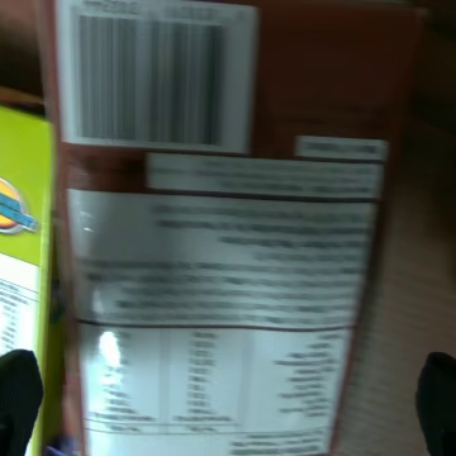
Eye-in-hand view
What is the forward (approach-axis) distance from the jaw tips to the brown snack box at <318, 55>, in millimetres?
Approximately 15 millimetres

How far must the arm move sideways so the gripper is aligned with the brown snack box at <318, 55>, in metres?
0.019 metres right

